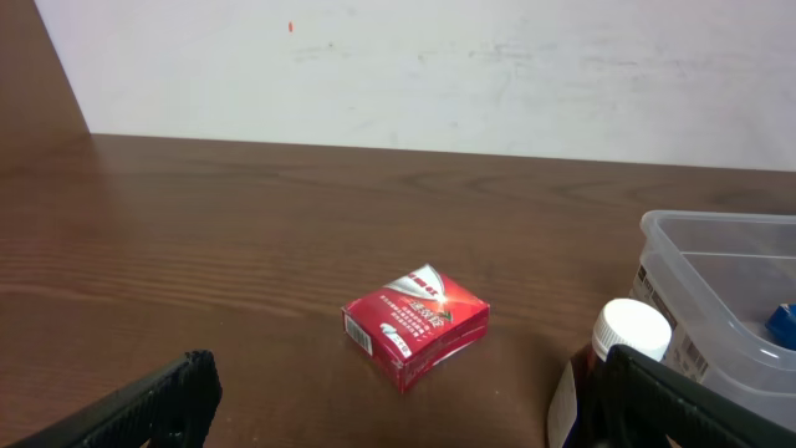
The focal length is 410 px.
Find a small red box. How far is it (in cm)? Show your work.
Location: (416, 321)
Edges: (368, 353), (462, 287)
Size in pixels = sqrt((462 - 368)^2 + (353 - 287)^2) = 115 px
Physical size ≈ 8.5 cm
Depth = focal length * physical size / size in pixels = 410 * 8.5 / 115 = 30.3 cm
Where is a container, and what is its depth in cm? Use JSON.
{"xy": [748, 271], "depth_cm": 30.9}
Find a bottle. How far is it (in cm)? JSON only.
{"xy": [631, 324], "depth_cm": 18.3}
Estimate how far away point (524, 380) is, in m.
0.285
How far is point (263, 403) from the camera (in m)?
0.266
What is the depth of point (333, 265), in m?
0.389
